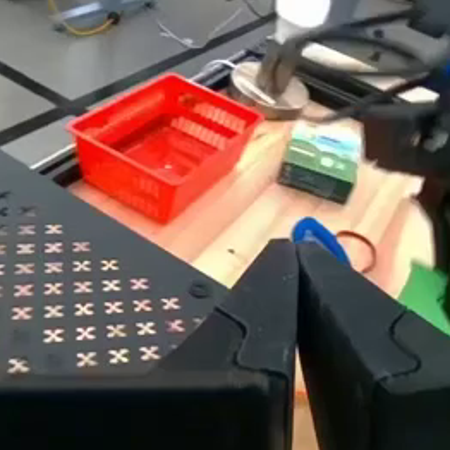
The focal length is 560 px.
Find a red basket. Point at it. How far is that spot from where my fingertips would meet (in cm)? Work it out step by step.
Where the fingertips would meet: pixel (296, 271), depth ≈ 11.0 cm
Red basket: pixel (162, 141), depth ≈ 55.9 cm
Forward = object depth − fingertip depth = 55.9 − 11.0 = 44.9 cm
Right of the fingertips ≈ -9.3 cm
Down from the fingertips ≈ -5.1 cm
Total distance = √(forward² + right² + down²) = √(44.9² + (-9.3)² + (-5.1)²) = 46.1 cm
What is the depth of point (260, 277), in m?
0.086
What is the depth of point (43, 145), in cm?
191.9
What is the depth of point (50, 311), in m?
0.211
